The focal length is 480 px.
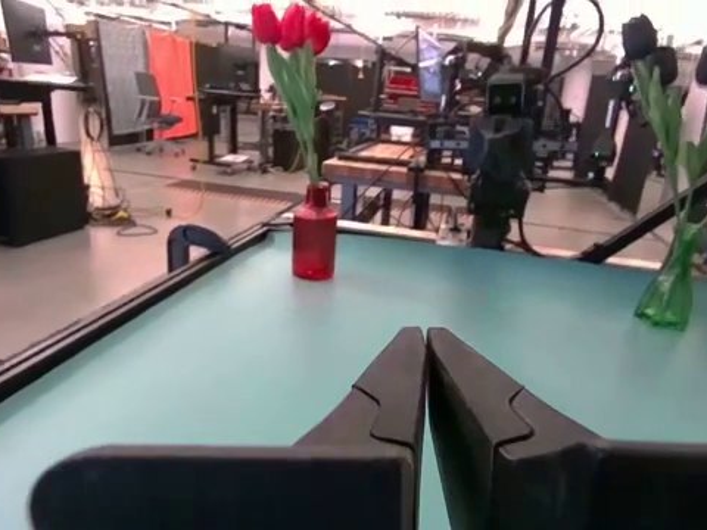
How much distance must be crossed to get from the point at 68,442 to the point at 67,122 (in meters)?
4.69

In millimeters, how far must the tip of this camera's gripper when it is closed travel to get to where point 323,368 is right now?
340

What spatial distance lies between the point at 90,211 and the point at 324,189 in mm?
3886

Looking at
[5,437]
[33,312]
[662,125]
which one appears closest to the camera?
[5,437]

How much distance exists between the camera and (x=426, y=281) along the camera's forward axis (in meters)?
0.66

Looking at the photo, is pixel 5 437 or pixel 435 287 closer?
pixel 5 437

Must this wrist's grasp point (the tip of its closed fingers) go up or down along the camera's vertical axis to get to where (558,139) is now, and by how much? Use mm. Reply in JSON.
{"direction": "up", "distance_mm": 166}

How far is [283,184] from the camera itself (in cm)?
554.8

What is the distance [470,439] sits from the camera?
69 millimetres

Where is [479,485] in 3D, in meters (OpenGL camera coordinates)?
(0.018, -0.031, -0.066)

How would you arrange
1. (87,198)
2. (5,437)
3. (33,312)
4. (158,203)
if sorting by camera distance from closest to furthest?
(5,437)
(33,312)
(87,198)
(158,203)

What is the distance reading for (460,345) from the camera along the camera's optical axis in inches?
3.65

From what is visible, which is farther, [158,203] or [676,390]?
[158,203]

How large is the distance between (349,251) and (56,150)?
11.227 ft

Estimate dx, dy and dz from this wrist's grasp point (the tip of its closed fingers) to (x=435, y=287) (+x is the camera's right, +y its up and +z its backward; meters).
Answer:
(0.094, -0.011, -0.531)

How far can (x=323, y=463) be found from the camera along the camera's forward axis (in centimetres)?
3.5

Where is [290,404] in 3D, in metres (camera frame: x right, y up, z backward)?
(-0.049, -0.112, -0.386)

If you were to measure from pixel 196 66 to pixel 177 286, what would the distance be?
5832 millimetres

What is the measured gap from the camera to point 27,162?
3.23 m

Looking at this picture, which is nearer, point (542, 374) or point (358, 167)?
point (542, 374)

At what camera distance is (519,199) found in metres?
0.70

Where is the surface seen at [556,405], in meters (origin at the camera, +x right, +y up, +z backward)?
(0.175, -0.122, -0.400)

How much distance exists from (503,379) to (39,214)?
12.937 ft

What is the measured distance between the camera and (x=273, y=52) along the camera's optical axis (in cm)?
55.8

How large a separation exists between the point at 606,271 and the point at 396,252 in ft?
1.06

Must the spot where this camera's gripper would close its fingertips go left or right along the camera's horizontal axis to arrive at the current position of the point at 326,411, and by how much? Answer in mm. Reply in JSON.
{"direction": "left", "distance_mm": 38}

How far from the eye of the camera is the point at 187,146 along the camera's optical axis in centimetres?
609.4
